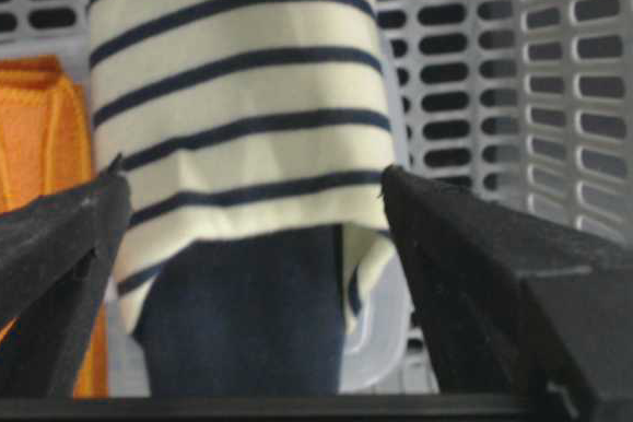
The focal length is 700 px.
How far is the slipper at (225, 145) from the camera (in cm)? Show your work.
True size ~ 9.1 cm
Edges: (95, 156), (392, 132)
Apparent size = sqrt((392 - 95)**2 + (156 - 132)**2) = 298 px
Distance = focal length * true size / apparent size = 700 * 9.1 / 298 = 21.4 cm
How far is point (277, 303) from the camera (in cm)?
22.7
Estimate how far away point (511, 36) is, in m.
0.320
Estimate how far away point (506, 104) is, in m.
0.327
